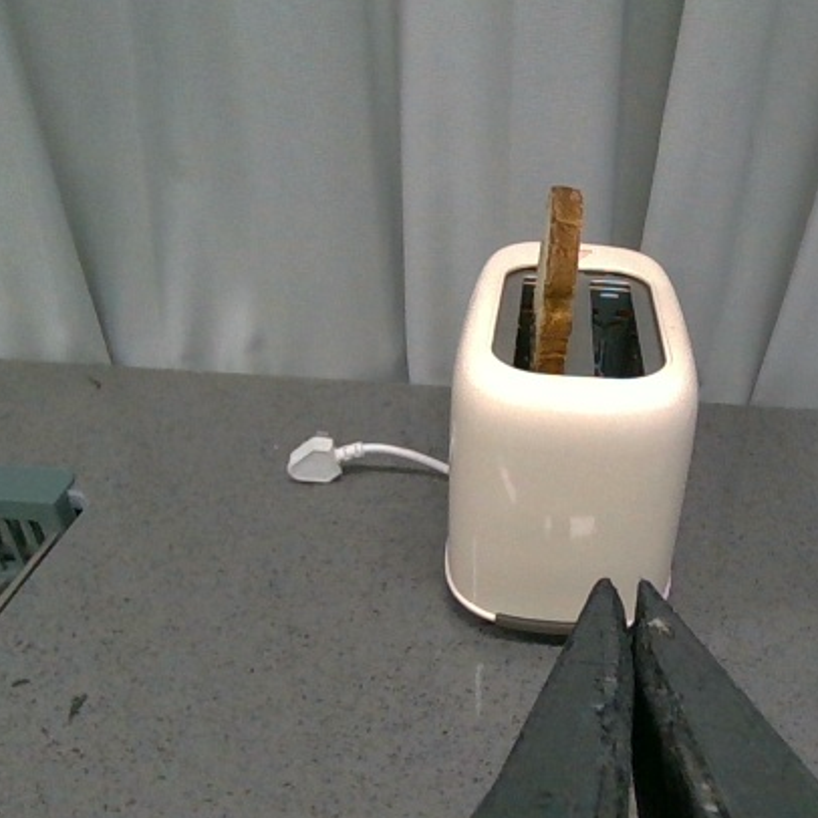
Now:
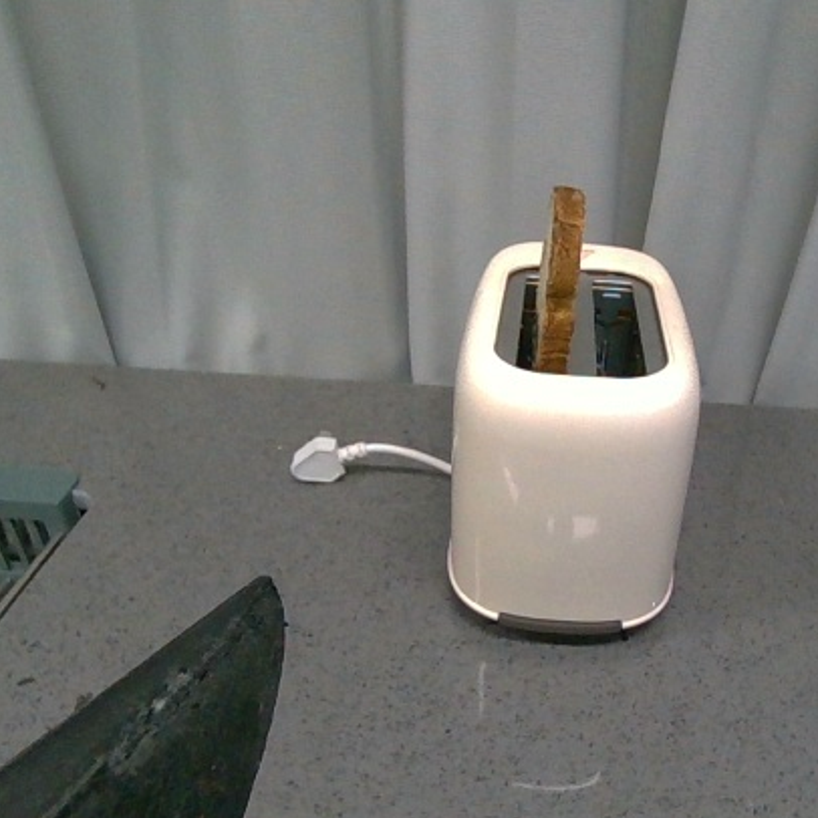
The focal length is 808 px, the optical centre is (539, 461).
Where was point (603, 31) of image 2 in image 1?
[601, 30]
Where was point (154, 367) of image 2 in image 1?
[150, 366]
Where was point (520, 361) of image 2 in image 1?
[518, 361]
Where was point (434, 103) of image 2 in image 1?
[431, 102]
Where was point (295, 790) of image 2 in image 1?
[291, 792]
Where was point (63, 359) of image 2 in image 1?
[59, 359]
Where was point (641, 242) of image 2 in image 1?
[639, 242]
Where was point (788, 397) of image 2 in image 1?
[786, 398]
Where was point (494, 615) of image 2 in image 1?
[491, 616]
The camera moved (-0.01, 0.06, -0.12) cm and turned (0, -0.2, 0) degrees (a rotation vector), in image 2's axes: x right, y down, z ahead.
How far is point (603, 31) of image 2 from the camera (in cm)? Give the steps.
In image 1: (601, 30)
Lens distortion: small
With the camera's turn undone = (601, 30) rotated by (0, 0.2, 0) degrees = (604, 30)
Shift in x = 604 − 603 = 1 px, too small to triangulate
Depth by eye ≈ 55.1 cm
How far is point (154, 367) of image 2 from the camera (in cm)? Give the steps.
In image 1: (150, 366)
Lens distortion: small
With the camera's turn undone = (150, 366) rotated by (0, 0.2, 0) degrees = (153, 366)
Shift in x = 153 − 154 = -1 px, too small to triangulate
Depth by eye ≈ 73.6 cm
